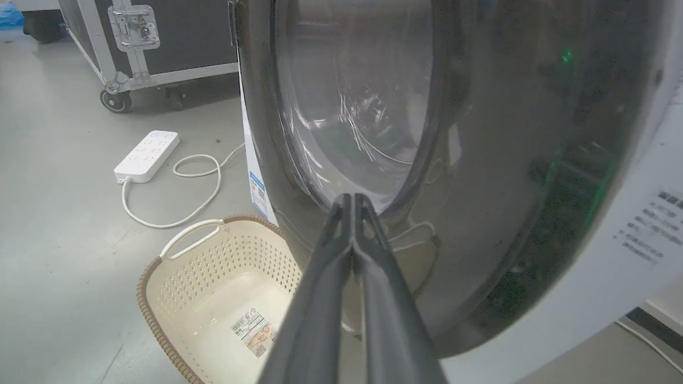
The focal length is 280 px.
Along the camera's optical axis, how much farther is the black wheeled case at (x=152, y=27) than the spot at pixel (x=69, y=233)? Reply in plain English.

About 22.0 centimetres further away.

how far apart the spot at pixel (x=84, y=253) and the black wheeled case at (x=152, y=27)
Reply in plain English.

That's roughly 71.2 centimetres.

What distance is the washing machine at (x=640, y=241) from the camera at? Reply in plain English.

About 17.5 centimetres.

Taking depth into account, what's the distance between the spot at pixel (x=155, y=14) and the washing machine at (x=640, y=241)? Reply in plain English.

120.5 centimetres

